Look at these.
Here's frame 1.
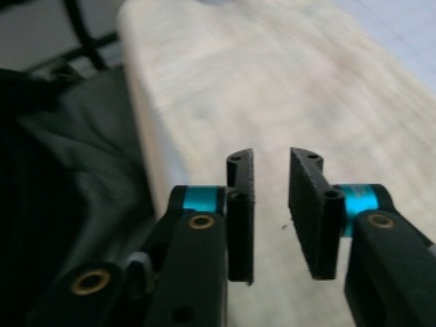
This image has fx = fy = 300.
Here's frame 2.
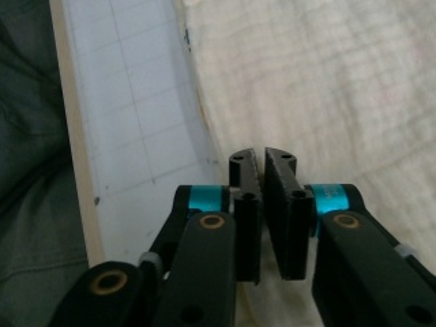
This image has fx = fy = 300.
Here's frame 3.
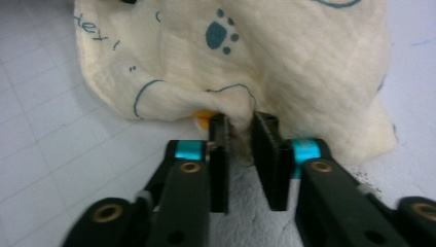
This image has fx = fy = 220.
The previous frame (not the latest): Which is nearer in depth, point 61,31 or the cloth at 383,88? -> the cloth at 383,88
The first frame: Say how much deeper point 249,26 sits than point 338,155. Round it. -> 8cm
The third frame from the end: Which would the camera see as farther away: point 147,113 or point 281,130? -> point 147,113
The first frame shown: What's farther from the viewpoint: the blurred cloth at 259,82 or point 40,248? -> point 40,248
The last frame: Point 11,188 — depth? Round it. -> 10cm
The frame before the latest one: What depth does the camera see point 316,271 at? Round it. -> 7cm
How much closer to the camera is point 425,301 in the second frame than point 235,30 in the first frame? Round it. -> 22cm
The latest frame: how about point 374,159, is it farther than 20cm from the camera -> nope
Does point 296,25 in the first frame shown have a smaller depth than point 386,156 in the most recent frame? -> nope
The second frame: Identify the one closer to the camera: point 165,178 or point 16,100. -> point 165,178
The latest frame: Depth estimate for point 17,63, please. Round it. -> 13cm
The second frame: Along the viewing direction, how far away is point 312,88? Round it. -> 12cm
